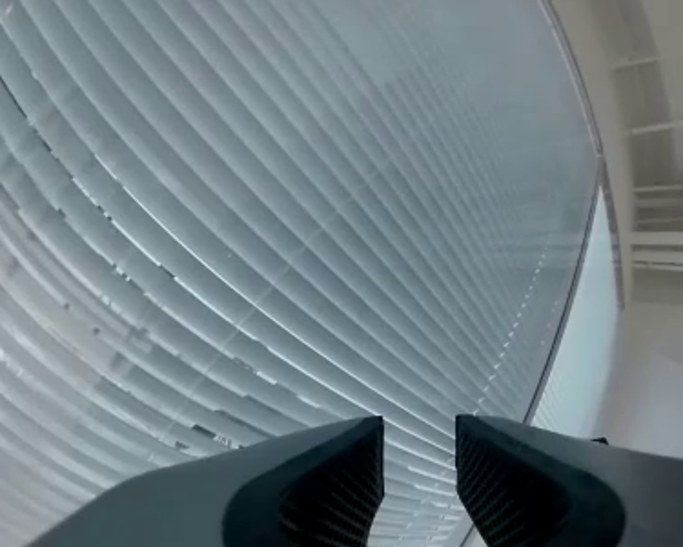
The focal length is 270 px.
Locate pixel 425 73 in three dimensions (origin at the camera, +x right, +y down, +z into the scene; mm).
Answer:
(86, -243, 281)

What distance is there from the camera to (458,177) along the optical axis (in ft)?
1.027

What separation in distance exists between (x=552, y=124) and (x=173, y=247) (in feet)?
2.296

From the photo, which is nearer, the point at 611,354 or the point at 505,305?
the point at 505,305

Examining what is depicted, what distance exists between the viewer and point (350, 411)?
25.8 cm

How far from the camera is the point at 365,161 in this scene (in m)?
0.254

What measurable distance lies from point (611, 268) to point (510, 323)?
0.924 metres

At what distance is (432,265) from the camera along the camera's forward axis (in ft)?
0.983

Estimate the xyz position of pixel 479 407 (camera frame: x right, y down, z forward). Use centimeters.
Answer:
(20.4, 21.0, 35.7)

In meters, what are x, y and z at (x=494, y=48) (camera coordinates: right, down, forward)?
(0.230, -0.393, 0.344)

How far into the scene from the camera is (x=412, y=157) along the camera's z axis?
279mm

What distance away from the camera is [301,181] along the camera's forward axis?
9.02 inches

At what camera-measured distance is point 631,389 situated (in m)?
0.871

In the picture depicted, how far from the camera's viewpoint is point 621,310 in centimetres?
94.9

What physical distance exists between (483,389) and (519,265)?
21.6 cm

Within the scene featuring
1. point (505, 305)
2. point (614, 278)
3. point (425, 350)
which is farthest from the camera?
point (614, 278)

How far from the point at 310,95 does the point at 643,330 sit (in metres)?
1.985

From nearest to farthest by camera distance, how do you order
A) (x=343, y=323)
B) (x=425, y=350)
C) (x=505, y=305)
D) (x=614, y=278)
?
(x=343, y=323)
(x=425, y=350)
(x=505, y=305)
(x=614, y=278)

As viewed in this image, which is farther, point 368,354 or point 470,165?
point 470,165

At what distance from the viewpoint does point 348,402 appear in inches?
10.11

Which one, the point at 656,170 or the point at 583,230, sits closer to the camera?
the point at 583,230

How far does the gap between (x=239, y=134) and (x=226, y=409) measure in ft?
0.686

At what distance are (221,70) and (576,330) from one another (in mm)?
856
